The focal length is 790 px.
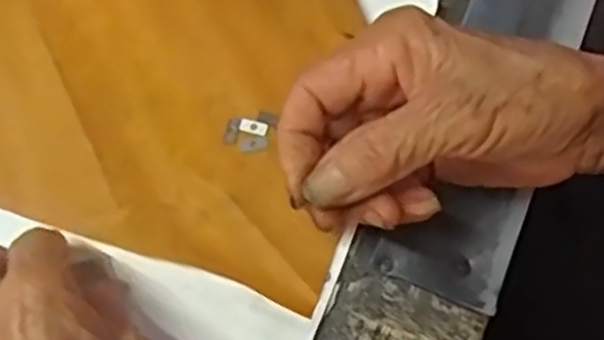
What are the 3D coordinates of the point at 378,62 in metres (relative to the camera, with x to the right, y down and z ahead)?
(0.026, -0.038, 0.277)

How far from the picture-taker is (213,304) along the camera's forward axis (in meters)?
0.313

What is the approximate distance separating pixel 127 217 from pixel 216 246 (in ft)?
0.128

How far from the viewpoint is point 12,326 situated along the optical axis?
233 millimetres

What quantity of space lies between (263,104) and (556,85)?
0.132 meters

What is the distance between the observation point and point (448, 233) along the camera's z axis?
32.4cm

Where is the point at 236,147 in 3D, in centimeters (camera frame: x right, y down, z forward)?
(-2.8, -1.0, 34.1)

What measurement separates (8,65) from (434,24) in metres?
0.194

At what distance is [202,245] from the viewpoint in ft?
1.055

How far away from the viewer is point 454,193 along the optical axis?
1.066 feet

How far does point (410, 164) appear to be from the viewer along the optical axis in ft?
0.870

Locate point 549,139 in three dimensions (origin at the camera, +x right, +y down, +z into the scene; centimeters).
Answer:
(8.1, -1.0, 26.5)

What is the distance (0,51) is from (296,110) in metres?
0.158

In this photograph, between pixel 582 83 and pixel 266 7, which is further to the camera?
pixel 266 7

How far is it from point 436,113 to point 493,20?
0.129m

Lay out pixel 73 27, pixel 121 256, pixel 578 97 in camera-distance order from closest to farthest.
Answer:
pixel 578 97 < pixel 121 256 < pixel 73 27

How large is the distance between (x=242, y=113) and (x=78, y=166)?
74 millimetres

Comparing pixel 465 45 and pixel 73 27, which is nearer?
pixel 465 45

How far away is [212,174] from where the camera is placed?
0.336 metres

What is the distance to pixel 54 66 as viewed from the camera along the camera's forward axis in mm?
349

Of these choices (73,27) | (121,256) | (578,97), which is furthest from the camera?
(73,27)

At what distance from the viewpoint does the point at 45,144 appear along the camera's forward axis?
33.8cm

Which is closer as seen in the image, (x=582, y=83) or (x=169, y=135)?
(x=582, y=83)
